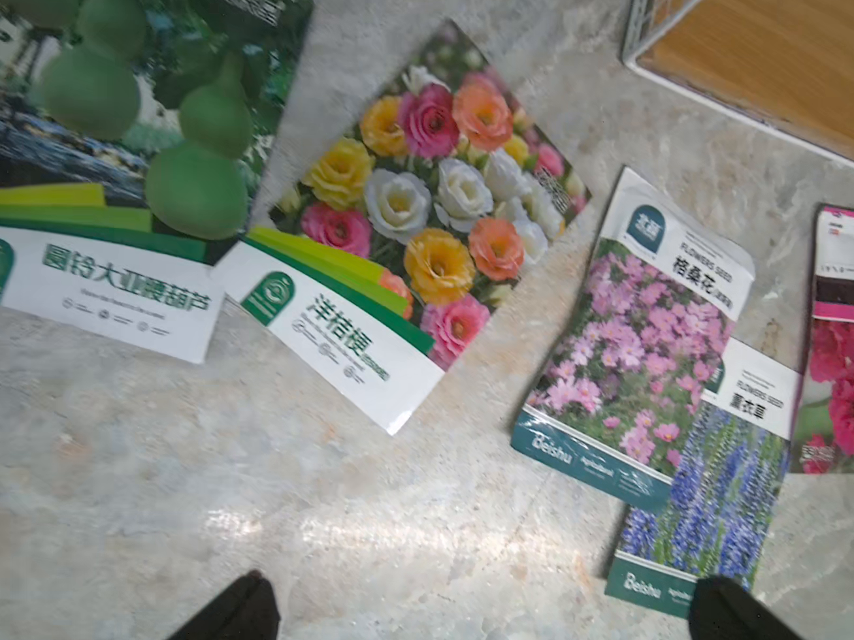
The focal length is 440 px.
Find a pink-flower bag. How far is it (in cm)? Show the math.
Location: (631, 337)
Edges: (583, 481), (694, 220)
Size in pixels = √((694 − 583)² + (481 − 220)²) = 284 px
True size ≈ 16.6 cm
Depth = focal length × true size ÷ size in pixels = 440 × 16.6 ÷ 284 = 25.7 cm
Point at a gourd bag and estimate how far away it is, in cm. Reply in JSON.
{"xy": [87, 127], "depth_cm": 19.8}
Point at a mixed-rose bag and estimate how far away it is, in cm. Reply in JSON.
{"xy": [427, 222], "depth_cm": 23.6}
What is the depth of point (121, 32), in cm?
19.8
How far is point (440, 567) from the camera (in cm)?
25.3
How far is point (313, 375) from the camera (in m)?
0.229
